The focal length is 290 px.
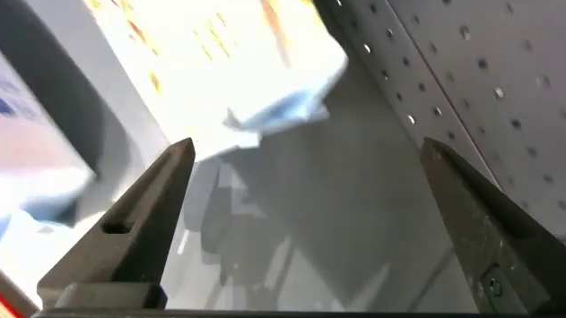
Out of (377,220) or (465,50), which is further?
(377,220)

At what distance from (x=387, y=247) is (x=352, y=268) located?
4.2 cm

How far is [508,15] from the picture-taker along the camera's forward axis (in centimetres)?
16.8

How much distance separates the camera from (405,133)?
0.27 m

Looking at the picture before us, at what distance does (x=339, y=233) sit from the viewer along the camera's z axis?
24.4 cm

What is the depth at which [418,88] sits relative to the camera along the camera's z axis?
237 mm

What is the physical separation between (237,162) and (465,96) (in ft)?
0.57

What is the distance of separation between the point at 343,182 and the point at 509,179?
0.414 feet

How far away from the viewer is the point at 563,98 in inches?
6.75

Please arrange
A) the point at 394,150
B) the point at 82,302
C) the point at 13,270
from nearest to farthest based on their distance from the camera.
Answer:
the point at 82,302 → the point at 13,270 → the point at 394,150

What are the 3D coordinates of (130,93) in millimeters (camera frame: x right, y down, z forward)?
(-99, -43, 190)

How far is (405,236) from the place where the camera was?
274 millimetres

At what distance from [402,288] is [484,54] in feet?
0.66

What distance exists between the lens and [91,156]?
18.2cm

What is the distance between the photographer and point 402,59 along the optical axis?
23.2 centimetres

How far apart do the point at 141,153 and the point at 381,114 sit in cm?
20.2

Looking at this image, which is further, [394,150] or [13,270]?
[394,150]

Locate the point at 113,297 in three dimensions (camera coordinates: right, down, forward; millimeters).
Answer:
(-37, 31, 64)

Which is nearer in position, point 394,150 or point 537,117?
point 537,117

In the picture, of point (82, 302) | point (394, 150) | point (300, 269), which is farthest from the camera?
point (394, 150)

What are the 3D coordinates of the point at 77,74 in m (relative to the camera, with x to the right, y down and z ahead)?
(-0.130, -0.053, 0.184)

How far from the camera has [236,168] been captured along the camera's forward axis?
0.697 ft

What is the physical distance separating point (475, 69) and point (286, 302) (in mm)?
210
